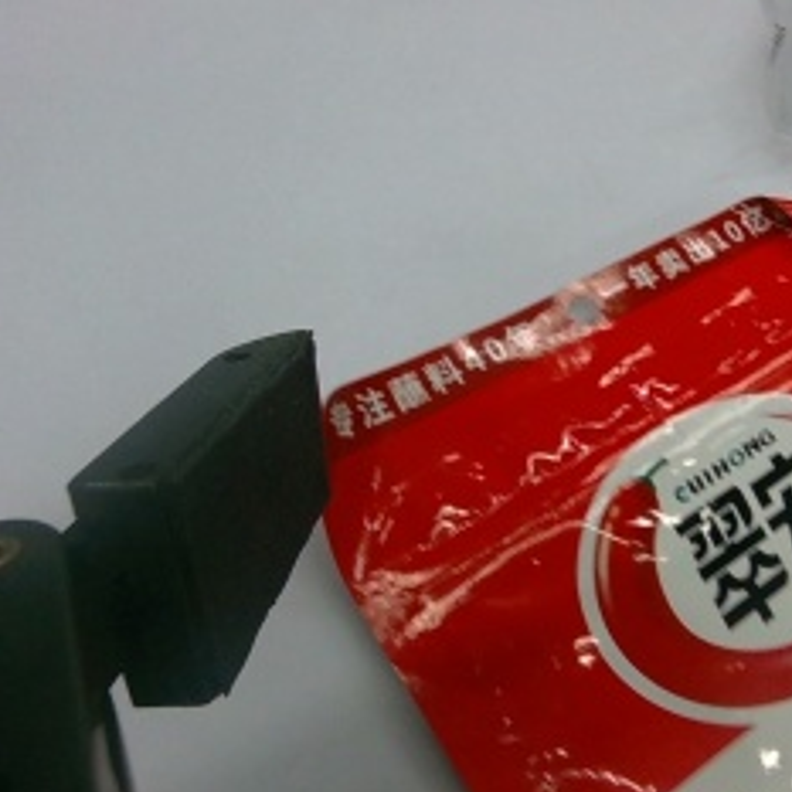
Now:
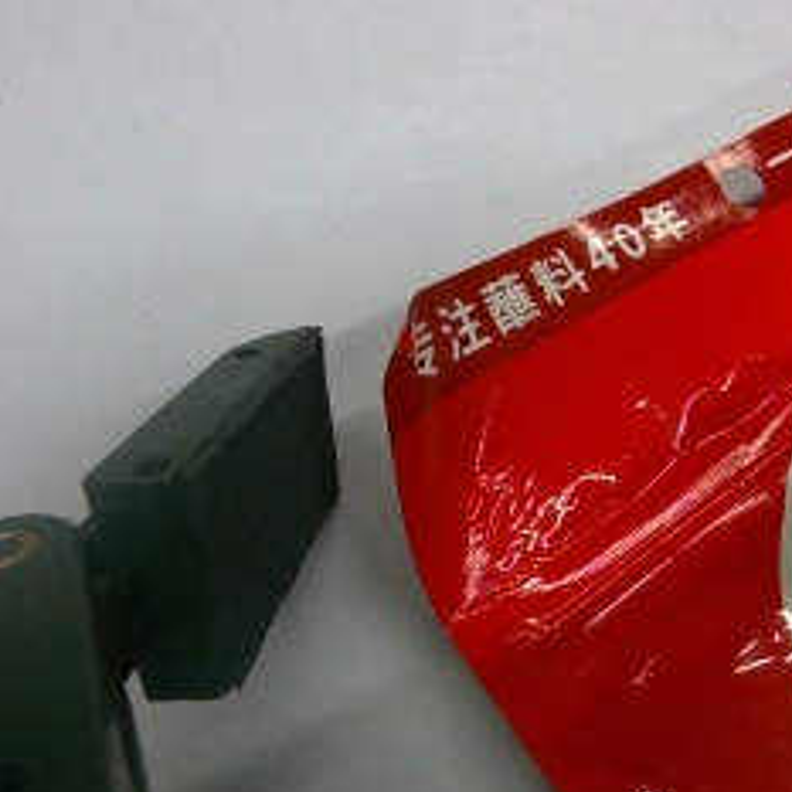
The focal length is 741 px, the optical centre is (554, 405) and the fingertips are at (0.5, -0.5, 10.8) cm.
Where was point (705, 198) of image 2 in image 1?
[554, 320]
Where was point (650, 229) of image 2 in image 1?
[512, 342]
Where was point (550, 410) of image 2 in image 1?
[433, 459]
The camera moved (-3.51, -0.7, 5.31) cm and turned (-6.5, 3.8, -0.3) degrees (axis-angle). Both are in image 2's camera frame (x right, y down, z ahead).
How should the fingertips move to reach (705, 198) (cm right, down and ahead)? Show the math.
Match in image 1: (554, 320)
Lens distortion: small
Corrected for the turn = (554, 320) rotated by (6.5, -3.8, 0.3) degrees = (505, 233)
Parallax in x = 505 - 705 = -200 px
Pixels from centre = 505 - 554 = -49 px
Depth = (focal length · move right - pixels from centre · move ahead) / parallax = (741 · (-3.51) - (-49) · 5.31) / (-200) = (-2600.91 - (-260.19)) / (-200) = -2340.72 / (-200) = 11.7 cm
Right of the camera = (x - centre x) · depth / focal length = (705 - 554) · 11.7 / 741 = 2.4 cm
Down from the camera = (y - centre y) · depth / focal length = (198 - 405) · 11.7 / 741 = -3.3 cm
Offset = (right, down, depth) - fingertips = (2.4, -3.3, 11.7) - (0.5, -0.5, 10.8) = (1.9, -2.8, 0.9) cm
Between the fingers? no
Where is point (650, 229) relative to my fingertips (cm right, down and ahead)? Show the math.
Match in image 1: (512, 342)
Lens distortion: small
Corrected for the turn = (512, 342) rotated by (6.5, -3.8, 0.3) degrees = (462, 255)
Parallax in x = 462 - 650 = -188 px
Pixels from centre = 462 - 554 = -92 px
Depth = (focal length · move right - pixels from centre · move ahead) / parallax = (741 · (-3.51) - (-92) · 5.31) / (-188) = (-2600.91 - (-488.52)) / (-188) = -2112.39 / (-188) = 11.2 cm
Right of the camera = (x - centre x) · depth / focal length = (650 - 554) · 11.2 / 741 = 1.5 cm
Down from the camera = (y - centre y) · depth / focal length = (229 - 405) · 11.2 / 741 = -2.7 cm
Offset = (right, down, depth) - fingertips = (1.5, -2.7, 11.2) - (0.5, -0.5, 10.8) = (1.0, -2.2, 0.4) cm
Between the fingers? no
